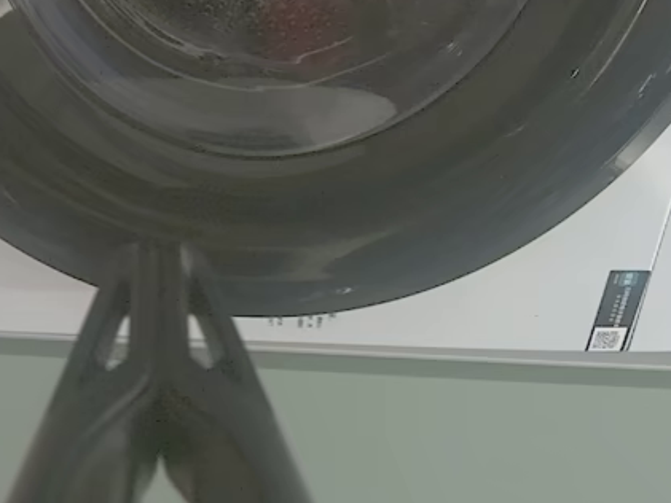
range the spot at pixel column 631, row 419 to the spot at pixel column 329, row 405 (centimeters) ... 22.6
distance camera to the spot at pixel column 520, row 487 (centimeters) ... 67.9
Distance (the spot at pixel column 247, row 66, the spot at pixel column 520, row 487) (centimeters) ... 41.6
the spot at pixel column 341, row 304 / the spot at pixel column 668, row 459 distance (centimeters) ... 32.4
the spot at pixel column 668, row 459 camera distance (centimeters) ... 66.4
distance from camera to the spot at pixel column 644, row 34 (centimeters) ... 43.0
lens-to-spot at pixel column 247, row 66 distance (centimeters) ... 48.5
